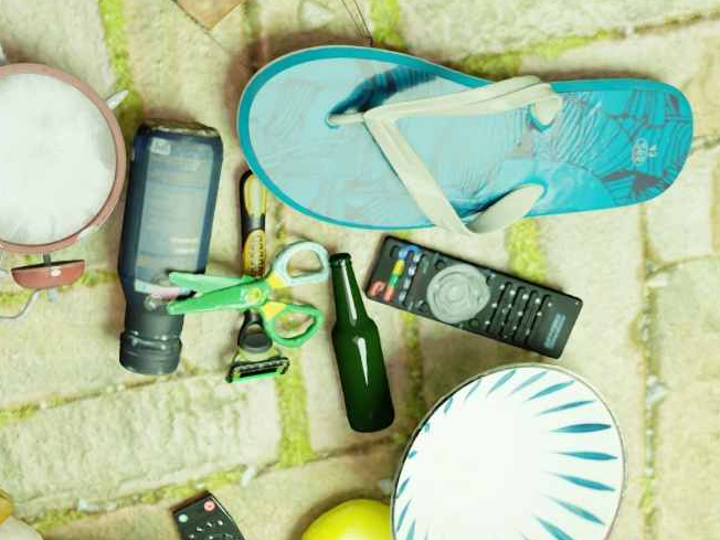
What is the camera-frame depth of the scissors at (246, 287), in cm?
63.8
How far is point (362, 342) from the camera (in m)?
0.661
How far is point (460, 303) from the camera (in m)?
0.669
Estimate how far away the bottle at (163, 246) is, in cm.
63.5
